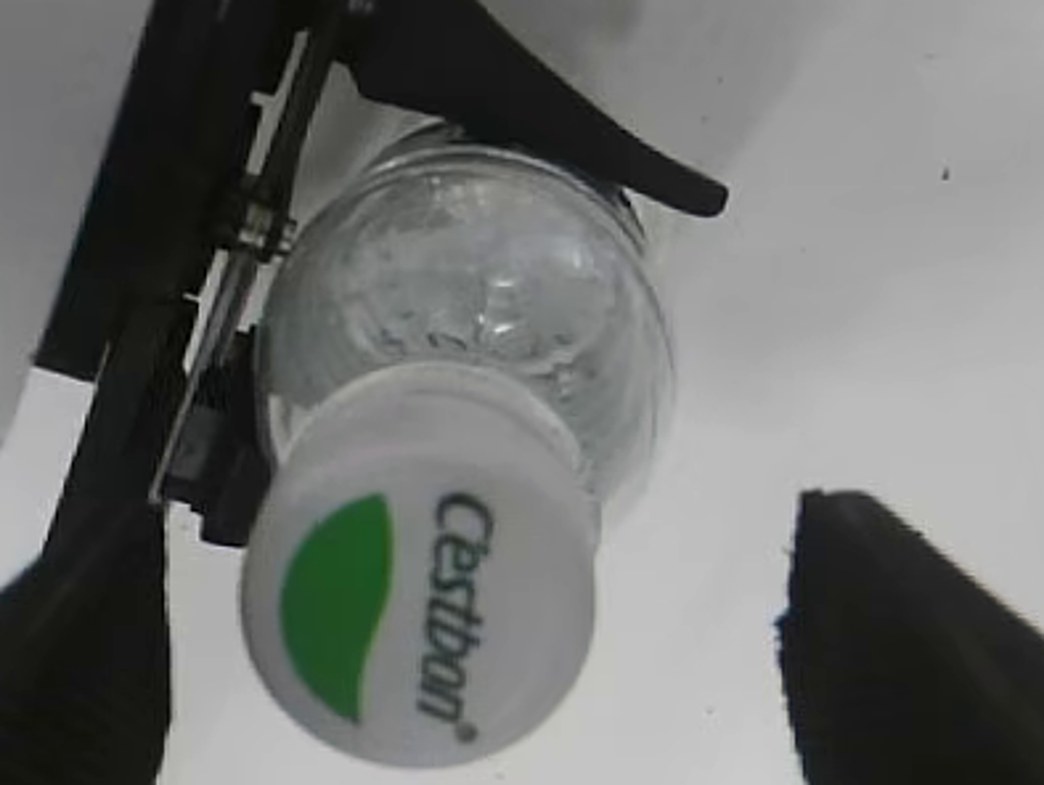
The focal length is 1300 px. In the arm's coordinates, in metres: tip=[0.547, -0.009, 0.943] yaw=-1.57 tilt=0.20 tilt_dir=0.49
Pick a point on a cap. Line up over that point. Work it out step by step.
Cap: pixel (414, 592)
Going straight down, the gripper lands at: (482, 595)
Gap right in the image ≈ -0.005 m
Gap up in the image ≈ 0.005 m
Image right, in the arm's axes = (cos(yaw), sin(yaw)) = (cos(-1.57), sin(-1.57)) = (0.001, -1.000)
Image up, in the arm's axes = (-sin(yaw), cos(yaw)) = (1.000, 0.001)
Move = gap right × image right + gap up × image up = -0.005 × (0.001, -1.000) + 0.005 × (1.000, 0.001) = (0.005, 0.005) m
New position = tip + move = (0.547, -0.009) + (0.005, 0.005) = (0.552, -0.004) m
Length of the move = √(0.005² + 0.005²) = 0.007 m
Lined up before the move (within 0.02 m)? 0.007 < 0.02, so yes
